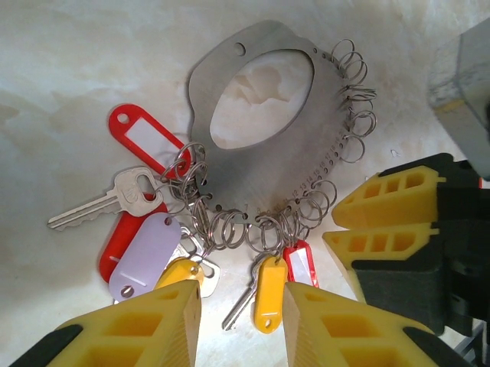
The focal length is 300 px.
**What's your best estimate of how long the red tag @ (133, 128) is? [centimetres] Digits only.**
4.0

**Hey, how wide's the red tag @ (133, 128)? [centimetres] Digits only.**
2.2

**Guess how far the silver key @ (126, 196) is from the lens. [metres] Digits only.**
0.154

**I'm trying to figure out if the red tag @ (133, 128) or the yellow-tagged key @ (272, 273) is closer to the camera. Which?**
red tag

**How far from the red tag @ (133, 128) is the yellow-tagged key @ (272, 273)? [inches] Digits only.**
4.8

